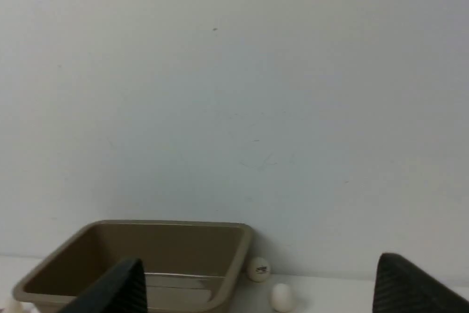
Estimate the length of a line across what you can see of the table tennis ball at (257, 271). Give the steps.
Real size ≈ 3.9 cm
Opposite edges: (255, 281), (262, 258)
Apparent size = √((262 - 255)² + (281 - 258)²) = 24 px
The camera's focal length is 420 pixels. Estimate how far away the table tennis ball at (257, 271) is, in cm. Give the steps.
Distance = focal length · real size / apparent size = 420 · 3.9 / 24 = 68.2 cm
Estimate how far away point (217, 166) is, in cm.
69.0
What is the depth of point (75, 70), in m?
0.679
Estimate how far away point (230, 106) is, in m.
0.644
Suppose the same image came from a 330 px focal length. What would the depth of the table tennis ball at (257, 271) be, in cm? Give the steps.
Distance = focal length · real size / apparent size = 330 · 3.9 / 24 = 53.6 cm
